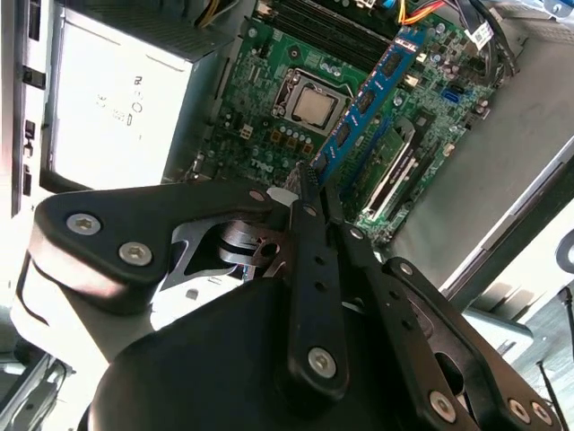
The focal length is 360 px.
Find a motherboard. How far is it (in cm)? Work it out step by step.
Position in the image: (300, 74)
Edge pixels: (230, 68), (456, 145)
Span in pixels = √((456 - 230)² + (145 - 68)²) = 239 px
Real span ≈ 24.6 cm
Depth = focal length × real span / span in pixels = 360 × 24.6 / 239 = 37.1 cm
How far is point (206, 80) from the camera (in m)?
0.284
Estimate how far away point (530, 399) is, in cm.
8.9
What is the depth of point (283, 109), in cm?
36.2
